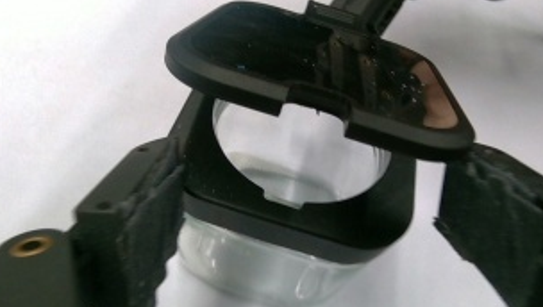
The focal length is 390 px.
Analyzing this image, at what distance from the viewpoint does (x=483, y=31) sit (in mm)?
317

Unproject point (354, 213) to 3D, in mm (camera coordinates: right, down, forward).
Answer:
(23, 16, 106)

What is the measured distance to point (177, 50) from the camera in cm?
9.3

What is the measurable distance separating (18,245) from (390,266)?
6.36 inches

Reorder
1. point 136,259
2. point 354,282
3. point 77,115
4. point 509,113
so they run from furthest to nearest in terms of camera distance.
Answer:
point 509,113 → point 77,115 → point 354,282 → point 136,259

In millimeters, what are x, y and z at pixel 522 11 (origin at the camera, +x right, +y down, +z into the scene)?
(224, -127, 343)

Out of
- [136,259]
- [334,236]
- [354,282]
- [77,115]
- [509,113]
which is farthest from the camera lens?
[509,113]

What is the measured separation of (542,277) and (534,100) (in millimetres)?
256

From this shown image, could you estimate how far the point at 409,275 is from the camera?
7.24 inches

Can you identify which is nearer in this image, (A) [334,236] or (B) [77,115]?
(A) [334,236]

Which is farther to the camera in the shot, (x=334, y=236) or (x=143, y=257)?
(x=334, y=236)

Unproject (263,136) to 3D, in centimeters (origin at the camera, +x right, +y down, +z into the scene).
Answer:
(-0.5, -1.0, 21.9)

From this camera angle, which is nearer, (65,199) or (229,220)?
(229,220)

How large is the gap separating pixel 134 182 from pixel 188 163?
0.068 ft

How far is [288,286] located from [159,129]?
10.7 centimetres

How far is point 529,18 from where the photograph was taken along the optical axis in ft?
1.107

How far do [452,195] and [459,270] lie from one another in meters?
0.118

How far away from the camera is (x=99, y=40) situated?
24.3 cm

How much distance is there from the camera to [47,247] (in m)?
0.064

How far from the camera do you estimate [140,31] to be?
0.253m

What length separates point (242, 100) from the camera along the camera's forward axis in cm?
10.5

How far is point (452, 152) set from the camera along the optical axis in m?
0.087

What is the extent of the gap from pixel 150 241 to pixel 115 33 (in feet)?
0.698
